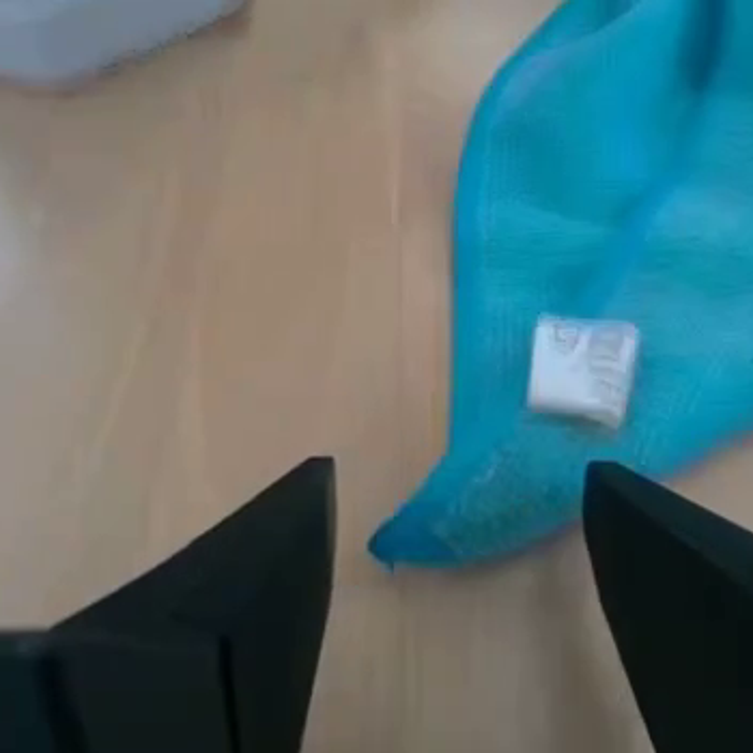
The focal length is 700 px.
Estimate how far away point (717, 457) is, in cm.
13.0
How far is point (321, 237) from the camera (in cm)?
16.5
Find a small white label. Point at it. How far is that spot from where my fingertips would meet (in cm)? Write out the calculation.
Where the fingertips would meet: pixel (460, 502), depth ≈ 10.9 cm
Small white label: pixel (581, 368), depth ≈ 11.6 cm
Forward = object depth − fingertip depth = 11.6 − 10.9 = 0.7 cm
Right of the fingertips ≈ 2.1 cm
Down from the fingertips ≈ -2.1 cm
Straight-line distance = √(forward² + right² + down²) = √(0.7² + 2.1² + (-2.1)²) = 3.1 cm
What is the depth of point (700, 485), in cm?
12.7
